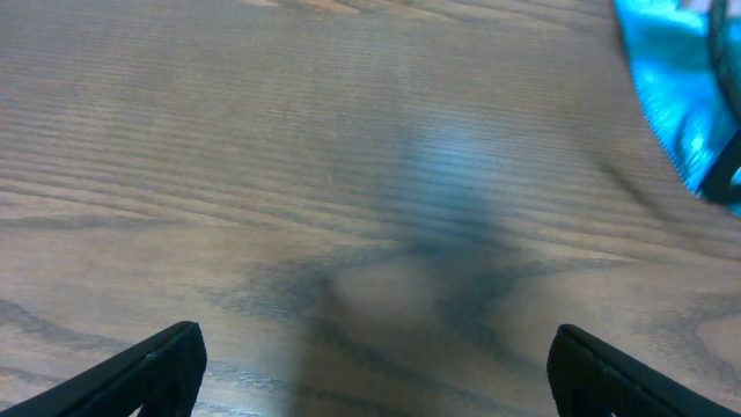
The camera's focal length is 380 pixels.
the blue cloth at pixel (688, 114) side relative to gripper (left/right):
Right
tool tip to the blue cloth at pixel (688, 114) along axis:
17.0 cm
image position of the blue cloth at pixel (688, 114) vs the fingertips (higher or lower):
Higher
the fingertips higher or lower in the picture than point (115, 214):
Lower
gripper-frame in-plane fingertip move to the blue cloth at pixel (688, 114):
20.2 cm to the right, 2.2 cm up
